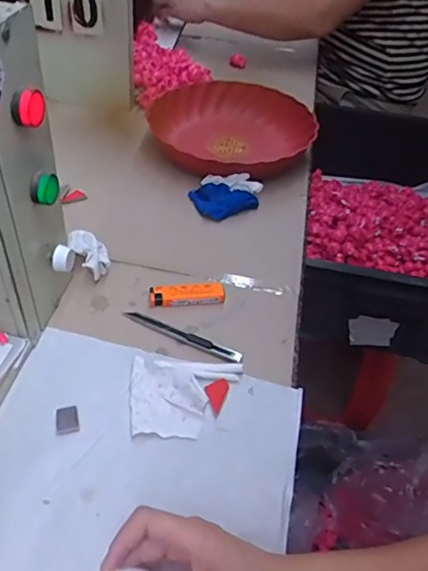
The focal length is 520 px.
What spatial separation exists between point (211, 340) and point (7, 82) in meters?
0.290

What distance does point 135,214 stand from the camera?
86.5 cm

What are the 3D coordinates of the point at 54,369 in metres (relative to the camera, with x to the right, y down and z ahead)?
(-0.151, 0.079, 0.482)

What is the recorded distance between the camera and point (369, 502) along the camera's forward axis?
1042mm

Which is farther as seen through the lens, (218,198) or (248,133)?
(248,133)

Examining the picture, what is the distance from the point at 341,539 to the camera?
106.4 cm

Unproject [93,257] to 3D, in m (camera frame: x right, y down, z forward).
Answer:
(-0.131, -0.030, 0.561)

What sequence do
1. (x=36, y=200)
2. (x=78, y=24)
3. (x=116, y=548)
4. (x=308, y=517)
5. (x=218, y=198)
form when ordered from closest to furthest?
(x=116, y=548) → (x=36, y=200) → (x=218, y=198) → (x=78, y=24) → (x=308, y=517)

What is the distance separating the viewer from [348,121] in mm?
1039

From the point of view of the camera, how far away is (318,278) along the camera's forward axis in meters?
0.737

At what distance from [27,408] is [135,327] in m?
0.135

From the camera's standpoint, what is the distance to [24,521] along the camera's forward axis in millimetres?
386

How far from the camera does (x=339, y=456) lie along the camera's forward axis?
1.059 meters

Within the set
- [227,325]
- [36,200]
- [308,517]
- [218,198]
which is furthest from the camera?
[308,517]

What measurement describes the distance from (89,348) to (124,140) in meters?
0.471

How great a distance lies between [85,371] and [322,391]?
75.8cm

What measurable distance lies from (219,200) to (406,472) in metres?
0.660

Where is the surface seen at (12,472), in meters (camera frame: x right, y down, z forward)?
(-0.162, 0.150, 0.409)

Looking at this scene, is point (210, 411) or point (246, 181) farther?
point (246, 181)

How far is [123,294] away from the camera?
22.27 inches

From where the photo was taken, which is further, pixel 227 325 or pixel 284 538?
pixel 227 325

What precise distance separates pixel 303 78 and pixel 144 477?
889mm

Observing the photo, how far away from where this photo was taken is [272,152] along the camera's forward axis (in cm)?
81.3
